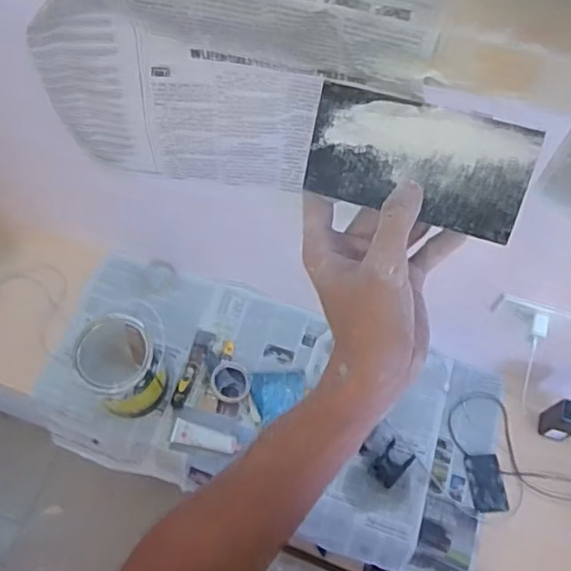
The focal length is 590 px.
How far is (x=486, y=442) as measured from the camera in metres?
1.306

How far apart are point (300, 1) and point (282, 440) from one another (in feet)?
0.859

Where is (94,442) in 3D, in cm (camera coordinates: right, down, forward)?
(-44.8, 36.8, 136.6)

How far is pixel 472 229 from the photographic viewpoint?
34.1 centimetres

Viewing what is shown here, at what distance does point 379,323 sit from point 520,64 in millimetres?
168

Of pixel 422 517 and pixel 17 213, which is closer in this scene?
pixel 422 517

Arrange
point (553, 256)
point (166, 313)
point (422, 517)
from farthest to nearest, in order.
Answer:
point (166, 313)
point (422, 517)
point (553, 256)

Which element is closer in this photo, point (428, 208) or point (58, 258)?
point (428, 208)

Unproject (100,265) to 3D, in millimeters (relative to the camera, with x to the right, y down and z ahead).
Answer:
(-472, -51, 1475)

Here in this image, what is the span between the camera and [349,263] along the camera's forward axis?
0.340 m

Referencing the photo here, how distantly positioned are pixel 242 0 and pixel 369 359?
225mm

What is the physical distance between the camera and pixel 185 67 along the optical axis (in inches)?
16.86

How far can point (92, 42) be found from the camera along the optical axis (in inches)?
16.47

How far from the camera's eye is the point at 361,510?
4.156 feet

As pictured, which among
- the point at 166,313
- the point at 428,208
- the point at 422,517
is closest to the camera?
the point at 428,208

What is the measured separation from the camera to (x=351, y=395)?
33.7cm

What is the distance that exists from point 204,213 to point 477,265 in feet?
2.242

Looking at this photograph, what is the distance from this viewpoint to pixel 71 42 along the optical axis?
413 mm

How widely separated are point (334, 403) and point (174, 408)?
41.45 inches

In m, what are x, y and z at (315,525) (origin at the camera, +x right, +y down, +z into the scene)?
(0.062, 0.505, 1.254)

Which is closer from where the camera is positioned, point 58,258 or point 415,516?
point 415,516

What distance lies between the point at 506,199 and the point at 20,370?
5.042 feet

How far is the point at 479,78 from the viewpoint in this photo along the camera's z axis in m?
0.348
